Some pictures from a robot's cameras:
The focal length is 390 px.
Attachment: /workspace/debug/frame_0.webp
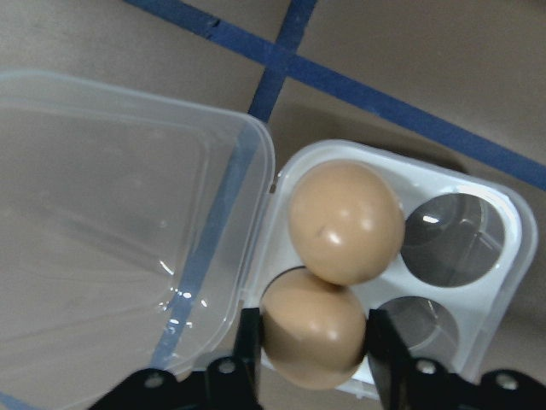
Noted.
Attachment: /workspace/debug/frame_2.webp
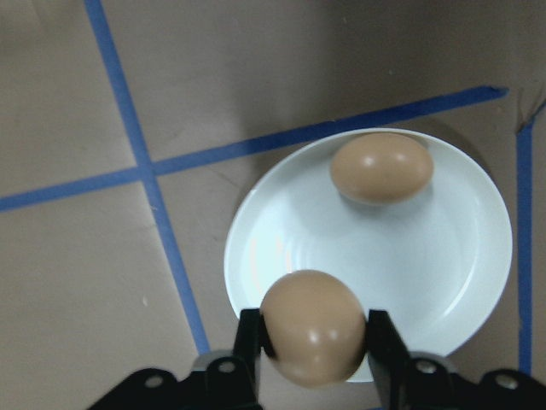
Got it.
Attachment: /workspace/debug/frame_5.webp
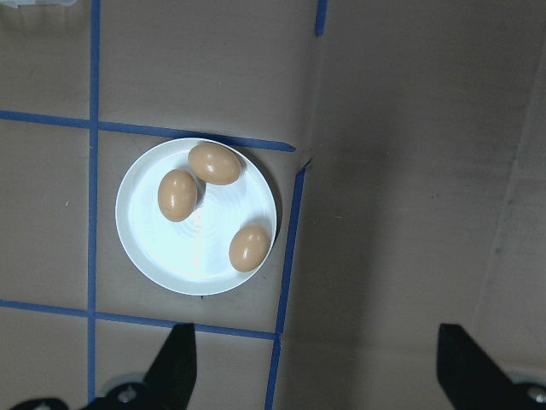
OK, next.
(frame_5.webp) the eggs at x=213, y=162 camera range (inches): 16
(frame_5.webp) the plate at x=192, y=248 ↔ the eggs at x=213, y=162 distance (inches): 5
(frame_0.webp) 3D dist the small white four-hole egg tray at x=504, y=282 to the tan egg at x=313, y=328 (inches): 3
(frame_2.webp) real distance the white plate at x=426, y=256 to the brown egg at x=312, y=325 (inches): 6
